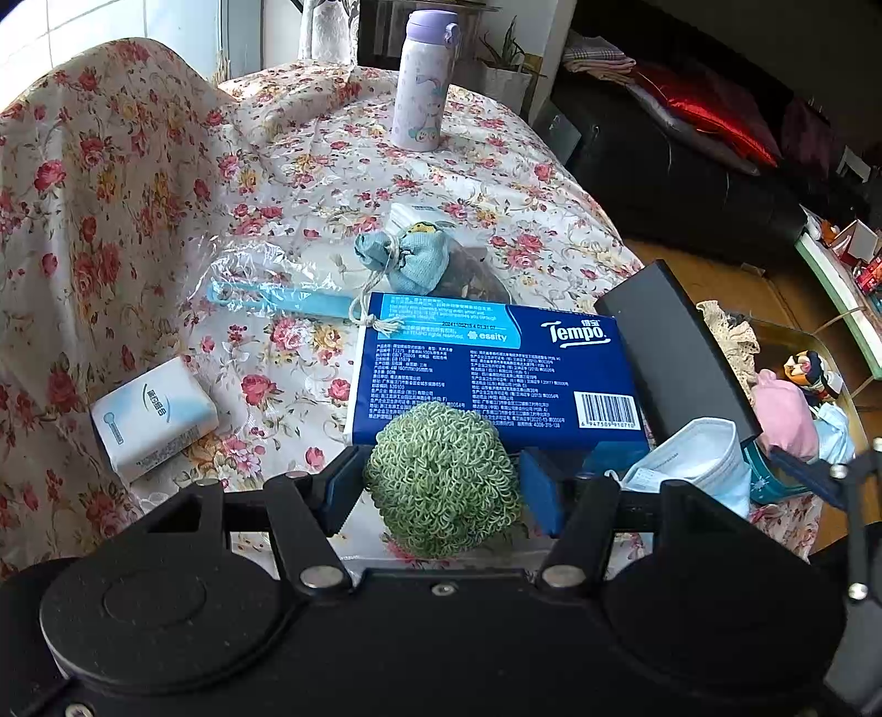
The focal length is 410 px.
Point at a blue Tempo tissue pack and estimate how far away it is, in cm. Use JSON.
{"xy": [496, 375], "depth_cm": 19.9}
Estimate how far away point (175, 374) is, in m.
0.207
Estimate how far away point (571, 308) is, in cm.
32.4
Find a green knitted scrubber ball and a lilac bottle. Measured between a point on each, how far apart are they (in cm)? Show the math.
Green knitted scrubber ball: pixel (444, 479), depth ~ 12.5 cm
Lilac bottle: pixel (422, 83), depth ~ 38.7 cm
Offset across the image ~ 34.7 cm
Depth offset = 38.7 - 12.5 = 26.2 cm
Straight-line distance = sqrt(offset across the image**2 + depth offset**2) = sqrt(34.7**2 + 26.2**2) = 43.5 cm
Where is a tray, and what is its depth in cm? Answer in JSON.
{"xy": [797, 336], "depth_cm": 37.4}
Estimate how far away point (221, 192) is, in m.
0.338
